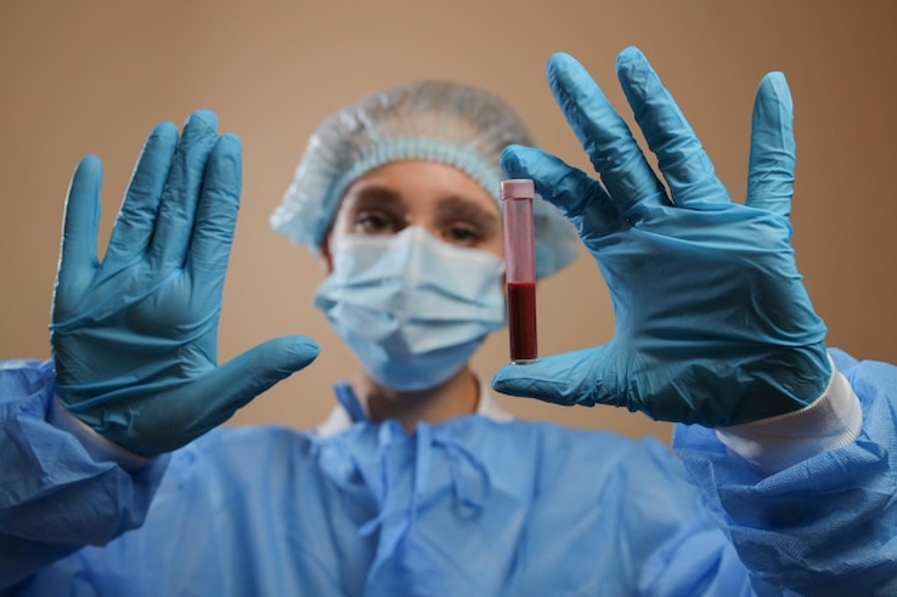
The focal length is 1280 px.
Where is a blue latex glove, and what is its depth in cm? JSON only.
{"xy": [679, 261], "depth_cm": 62.9}
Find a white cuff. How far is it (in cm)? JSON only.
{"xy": [798, 430], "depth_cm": 62.7}
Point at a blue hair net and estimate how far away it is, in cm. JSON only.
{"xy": [414, 138], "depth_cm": 93.6}
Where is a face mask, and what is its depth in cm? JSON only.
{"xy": [411, 305], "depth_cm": 86.0}
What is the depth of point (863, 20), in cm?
100.9
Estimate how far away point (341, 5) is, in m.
1.18
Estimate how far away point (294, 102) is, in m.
1.18
